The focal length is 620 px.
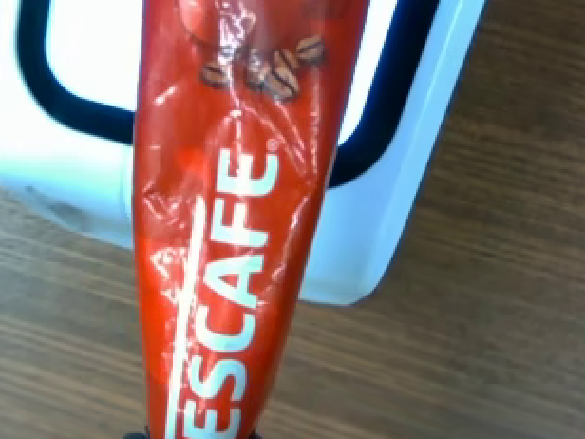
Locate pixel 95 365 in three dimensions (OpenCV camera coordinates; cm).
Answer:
(-5.9, 4.4, 17.7)

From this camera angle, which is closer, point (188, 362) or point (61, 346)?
point (188, 362)

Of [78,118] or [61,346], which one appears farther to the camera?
[61,346]

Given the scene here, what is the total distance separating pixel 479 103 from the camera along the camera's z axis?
184 mm

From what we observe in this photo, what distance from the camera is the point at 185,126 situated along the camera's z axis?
2.44 inches

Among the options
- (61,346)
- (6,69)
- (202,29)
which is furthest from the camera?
(61,346)

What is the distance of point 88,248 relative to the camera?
179 millimetres

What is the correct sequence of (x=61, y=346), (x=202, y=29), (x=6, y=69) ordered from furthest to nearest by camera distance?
(x=61, y=346)
(x=6, y=69)
(x=202, y=29)

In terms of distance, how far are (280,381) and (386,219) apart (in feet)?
0.260

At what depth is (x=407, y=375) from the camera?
179 millimetres

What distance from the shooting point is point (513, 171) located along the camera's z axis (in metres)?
0.183

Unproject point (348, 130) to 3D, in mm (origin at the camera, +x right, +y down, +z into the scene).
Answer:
(9, -16, 112)

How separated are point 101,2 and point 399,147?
0.060 m

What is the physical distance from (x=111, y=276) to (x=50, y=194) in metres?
0.057

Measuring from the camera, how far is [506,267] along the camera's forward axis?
18.2 cm

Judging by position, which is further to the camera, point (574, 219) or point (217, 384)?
point (574, 219)

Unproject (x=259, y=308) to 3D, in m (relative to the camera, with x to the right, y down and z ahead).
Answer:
(-0.004, 0.010, 0.066)

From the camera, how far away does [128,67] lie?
0.113 m

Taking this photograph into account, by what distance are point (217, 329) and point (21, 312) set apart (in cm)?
13.5

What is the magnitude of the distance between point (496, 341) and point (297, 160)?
0.448 feet

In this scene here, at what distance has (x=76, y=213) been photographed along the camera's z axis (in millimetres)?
136

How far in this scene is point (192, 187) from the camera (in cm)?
6.3

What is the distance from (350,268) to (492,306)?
0.243 ft
